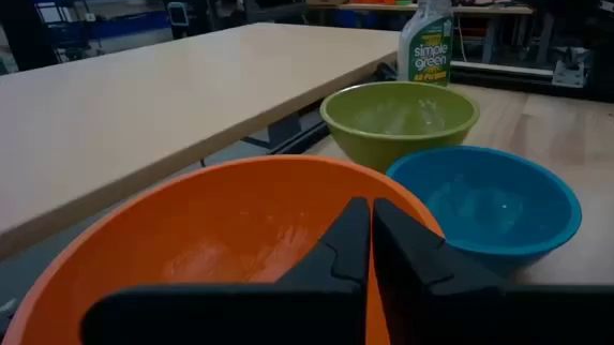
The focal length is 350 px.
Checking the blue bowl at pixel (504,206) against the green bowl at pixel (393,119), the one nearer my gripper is the blue bowl.
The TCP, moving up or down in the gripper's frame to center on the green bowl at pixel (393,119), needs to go 6.4 cm down.
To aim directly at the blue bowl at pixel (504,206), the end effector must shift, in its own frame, down.
